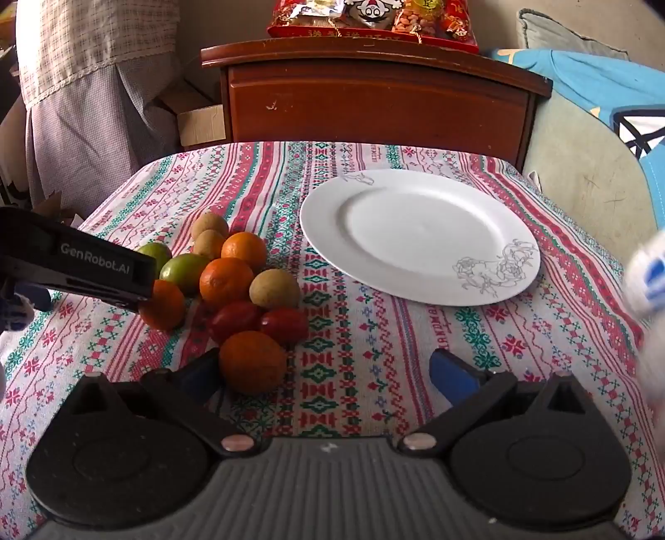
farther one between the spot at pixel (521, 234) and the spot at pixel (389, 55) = The spot at pixel (389, 55).
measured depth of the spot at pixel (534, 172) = 0.370 meters.
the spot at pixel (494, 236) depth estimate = 0.243 meters.
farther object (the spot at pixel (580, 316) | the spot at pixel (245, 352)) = The spot at pixel (580, 316).
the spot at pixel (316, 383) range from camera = 0.147 meters.
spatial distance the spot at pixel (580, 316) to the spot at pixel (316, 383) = 0.197 meters.
